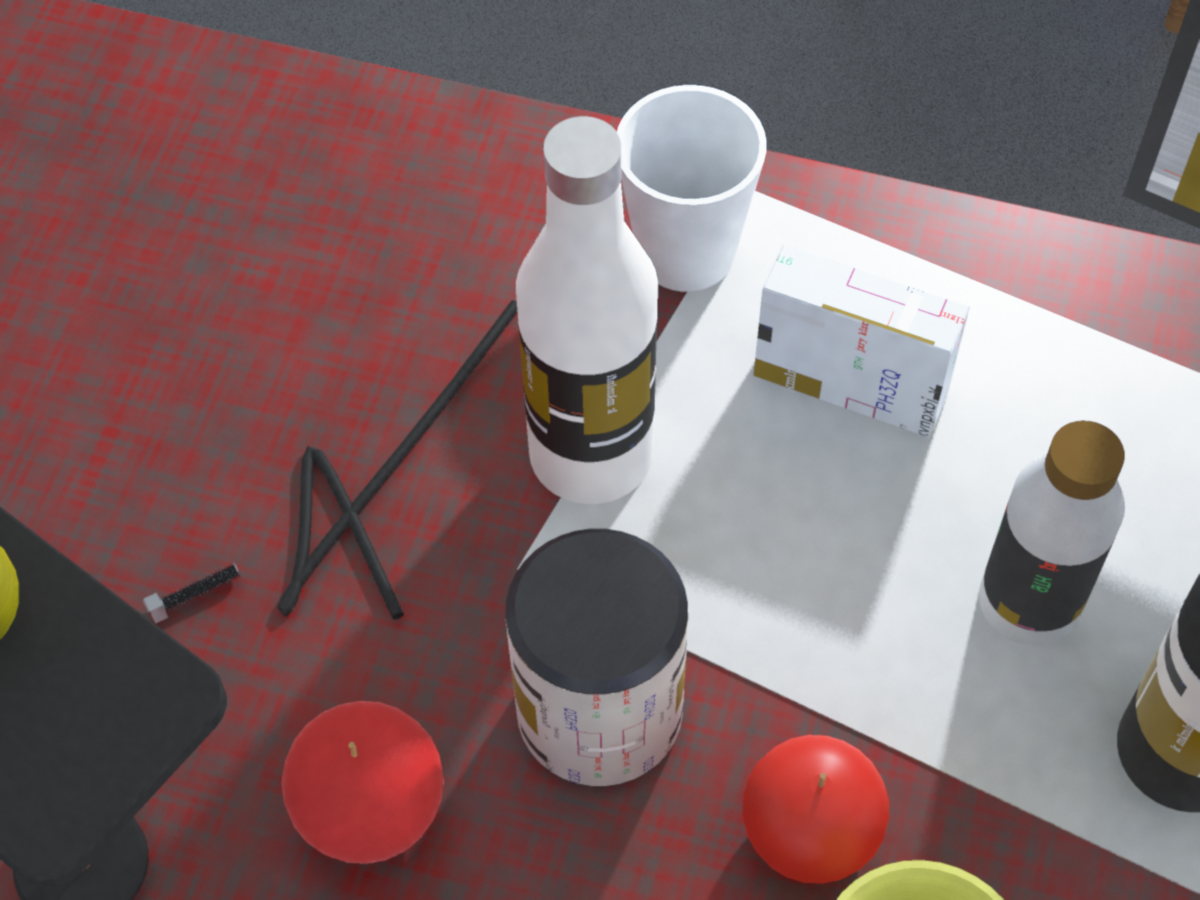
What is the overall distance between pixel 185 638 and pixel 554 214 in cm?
28.1

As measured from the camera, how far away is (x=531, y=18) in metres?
2.365

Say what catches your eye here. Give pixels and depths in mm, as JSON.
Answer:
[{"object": "bolt", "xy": [186, 593], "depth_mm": 940}, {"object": "bottle", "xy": [1055, 535], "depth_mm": 846}]

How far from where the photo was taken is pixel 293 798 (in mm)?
848

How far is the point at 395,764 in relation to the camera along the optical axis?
0.843m

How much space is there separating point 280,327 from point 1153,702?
1.505 ft

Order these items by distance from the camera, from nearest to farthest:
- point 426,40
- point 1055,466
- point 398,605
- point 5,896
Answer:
point 1055,466
point 5,896
point 398,605
point 426,40

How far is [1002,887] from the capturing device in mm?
875

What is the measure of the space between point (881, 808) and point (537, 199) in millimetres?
382

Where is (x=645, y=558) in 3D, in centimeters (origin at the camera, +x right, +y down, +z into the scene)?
(1.9, 4.4, 83.3)

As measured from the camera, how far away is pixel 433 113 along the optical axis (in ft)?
3.581

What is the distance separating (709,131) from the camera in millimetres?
1003

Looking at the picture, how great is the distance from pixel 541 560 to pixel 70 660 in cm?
24.7

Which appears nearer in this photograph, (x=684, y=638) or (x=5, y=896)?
(x=684, y=638)

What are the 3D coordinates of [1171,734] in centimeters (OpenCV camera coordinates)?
(23.5, 11.7, 84.1)

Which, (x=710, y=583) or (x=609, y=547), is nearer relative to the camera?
(x=609, y=547)

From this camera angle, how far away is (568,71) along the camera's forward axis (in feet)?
7.628

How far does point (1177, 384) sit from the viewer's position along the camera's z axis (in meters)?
0.999
